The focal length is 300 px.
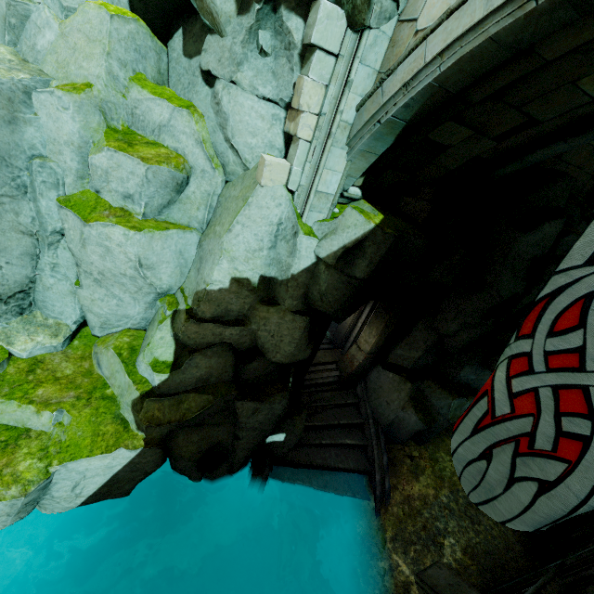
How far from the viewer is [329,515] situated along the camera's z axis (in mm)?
8930

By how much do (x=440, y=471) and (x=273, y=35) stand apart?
41.2 ft

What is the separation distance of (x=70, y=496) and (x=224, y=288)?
5.62 m

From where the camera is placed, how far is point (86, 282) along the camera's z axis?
21.6ft

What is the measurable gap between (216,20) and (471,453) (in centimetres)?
752

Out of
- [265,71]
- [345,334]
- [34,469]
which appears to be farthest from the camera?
[345,334]

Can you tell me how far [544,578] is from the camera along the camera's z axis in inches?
168

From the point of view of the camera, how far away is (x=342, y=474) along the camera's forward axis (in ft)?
31.7

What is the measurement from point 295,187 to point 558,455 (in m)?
5.14

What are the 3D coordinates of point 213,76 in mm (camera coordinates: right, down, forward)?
(-1592, -4224, 5691)

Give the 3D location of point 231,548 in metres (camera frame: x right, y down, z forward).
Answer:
(-1.71, 6.59, 7.76)

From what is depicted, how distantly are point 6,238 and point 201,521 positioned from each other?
26.9 feet

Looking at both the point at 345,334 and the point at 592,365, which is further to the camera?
the point at 345,334

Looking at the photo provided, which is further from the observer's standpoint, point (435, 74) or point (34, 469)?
point (34, 469)

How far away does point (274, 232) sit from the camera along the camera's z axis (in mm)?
5871

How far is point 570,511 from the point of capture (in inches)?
110

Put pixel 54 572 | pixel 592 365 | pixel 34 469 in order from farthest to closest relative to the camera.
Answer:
pixel 54 572 > pixel 34 469 > pixel 592 365

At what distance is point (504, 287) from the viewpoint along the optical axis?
7168 mm

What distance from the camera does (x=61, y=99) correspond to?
5.40m

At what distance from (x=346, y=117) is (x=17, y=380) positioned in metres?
8.22

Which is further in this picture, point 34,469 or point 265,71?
point 34,469

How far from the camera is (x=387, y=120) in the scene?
14.9 feet

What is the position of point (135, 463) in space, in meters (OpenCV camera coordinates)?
(-3.55, 3.68, 6.55)
